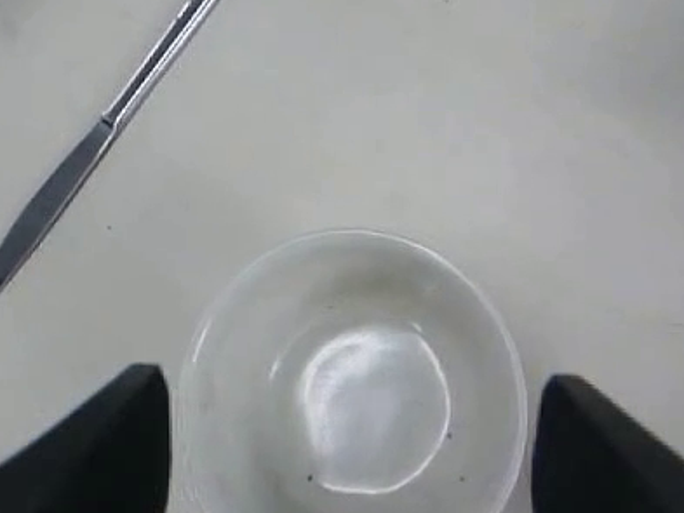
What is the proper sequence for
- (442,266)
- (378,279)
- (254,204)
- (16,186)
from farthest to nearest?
(16,186)
(254,204)
(378,279)
(442,266)

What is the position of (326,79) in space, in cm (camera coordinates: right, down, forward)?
(-0.7, -8.2, 39.4)

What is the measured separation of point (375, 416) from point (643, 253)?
12.6 cm

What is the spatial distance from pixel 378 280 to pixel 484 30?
128 millimetres

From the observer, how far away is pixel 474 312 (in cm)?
31.1

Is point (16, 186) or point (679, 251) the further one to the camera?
point (16, 186)

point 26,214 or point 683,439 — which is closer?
point 683,439

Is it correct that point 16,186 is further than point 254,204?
Yes

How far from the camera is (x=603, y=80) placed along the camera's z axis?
14.35 inches

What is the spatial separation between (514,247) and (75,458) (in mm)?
288

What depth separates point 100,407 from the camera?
3.98 inches

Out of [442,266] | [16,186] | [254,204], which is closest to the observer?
[442,266]

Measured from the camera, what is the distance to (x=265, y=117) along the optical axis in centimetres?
39.7

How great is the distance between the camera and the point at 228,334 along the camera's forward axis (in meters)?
0.332

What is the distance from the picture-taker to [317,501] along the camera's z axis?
344 mm

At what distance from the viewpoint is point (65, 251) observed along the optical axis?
15.99 inches

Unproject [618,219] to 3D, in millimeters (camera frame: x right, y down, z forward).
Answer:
(113, -15, 351)

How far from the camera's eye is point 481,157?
1.212 feet

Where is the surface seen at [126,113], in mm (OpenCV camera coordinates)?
(-105, -69, 412)

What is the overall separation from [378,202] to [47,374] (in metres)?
0.170

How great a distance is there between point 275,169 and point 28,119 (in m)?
0.135

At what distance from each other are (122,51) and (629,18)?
0.238 m

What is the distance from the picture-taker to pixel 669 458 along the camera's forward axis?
3.75 inches
